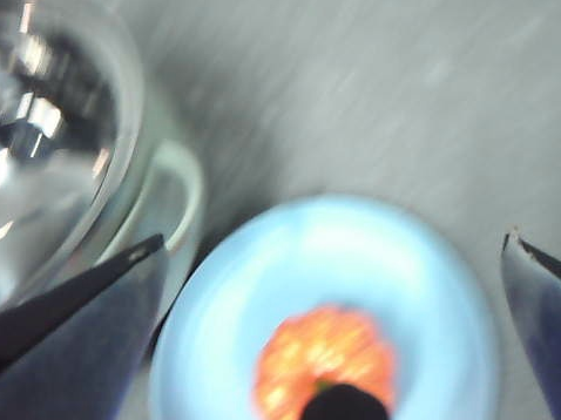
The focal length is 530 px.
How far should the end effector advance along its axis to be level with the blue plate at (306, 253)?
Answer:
Looks like 19.9 cm.
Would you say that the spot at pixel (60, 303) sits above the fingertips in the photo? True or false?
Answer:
False.
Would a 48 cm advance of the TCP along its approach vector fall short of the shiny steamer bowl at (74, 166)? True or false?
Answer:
false
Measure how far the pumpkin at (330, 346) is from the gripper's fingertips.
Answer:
17.1 cm away.
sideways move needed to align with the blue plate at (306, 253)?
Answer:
It's 1.9 cm to the left.
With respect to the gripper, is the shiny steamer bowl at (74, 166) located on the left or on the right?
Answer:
Left, I think.
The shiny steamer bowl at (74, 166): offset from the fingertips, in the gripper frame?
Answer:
You'd move 20.1 cm to the left, 9.0 cm down and 26.2 cm forward.
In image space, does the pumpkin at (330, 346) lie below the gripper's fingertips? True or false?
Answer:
True.
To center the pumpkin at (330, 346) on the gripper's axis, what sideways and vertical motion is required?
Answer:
To center the pumpkin at (330, 346) on the tool axis, the gripper moves 0.3 cm to the left and 13.1 cm down.
